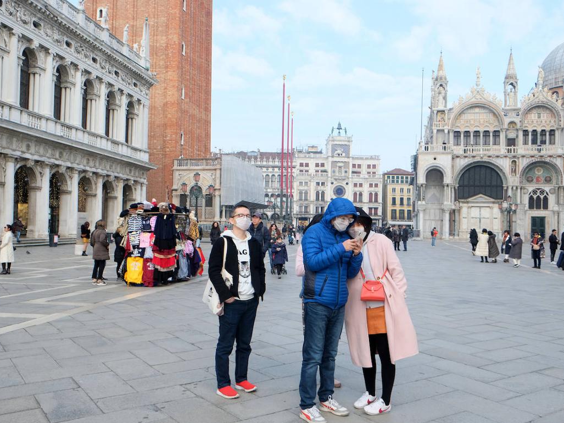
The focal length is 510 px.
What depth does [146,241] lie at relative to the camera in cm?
1129

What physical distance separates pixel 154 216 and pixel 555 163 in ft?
147

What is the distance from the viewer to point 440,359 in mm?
5530

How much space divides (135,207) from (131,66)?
84.4ft

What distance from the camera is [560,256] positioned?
18.3 meters

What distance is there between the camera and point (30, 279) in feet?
39.5

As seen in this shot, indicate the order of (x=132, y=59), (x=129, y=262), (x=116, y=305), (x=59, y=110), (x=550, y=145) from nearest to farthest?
1. (x=116, y=305)
2. (x=129, y=262)
3. (x=59, y=110)
4. (x=132, y=59)
5. (x=550, y=145)

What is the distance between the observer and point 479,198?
155 feet

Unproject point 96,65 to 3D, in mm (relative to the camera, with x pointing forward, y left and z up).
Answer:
(30298, 10927, 8618)

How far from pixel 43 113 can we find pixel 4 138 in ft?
11.9

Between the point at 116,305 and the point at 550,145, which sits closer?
the point at 116,305

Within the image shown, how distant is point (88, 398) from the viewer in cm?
422

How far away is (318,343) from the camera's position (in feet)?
13.0

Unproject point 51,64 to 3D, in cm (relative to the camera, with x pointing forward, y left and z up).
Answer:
(2568, 1147, 732)

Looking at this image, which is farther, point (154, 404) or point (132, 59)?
point (132, 59)

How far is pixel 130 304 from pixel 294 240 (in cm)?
3004

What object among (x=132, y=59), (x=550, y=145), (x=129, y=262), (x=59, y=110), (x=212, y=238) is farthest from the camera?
(x=550, y=145)

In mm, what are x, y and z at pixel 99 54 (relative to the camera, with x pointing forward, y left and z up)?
(30421, 10810, 9271)

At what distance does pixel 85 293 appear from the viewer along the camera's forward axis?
1001 centimetres

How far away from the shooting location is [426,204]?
158 ft

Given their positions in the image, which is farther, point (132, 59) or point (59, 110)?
point (132, 59)

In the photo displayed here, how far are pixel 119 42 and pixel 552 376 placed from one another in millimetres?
33995

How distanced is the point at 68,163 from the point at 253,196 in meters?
29.1
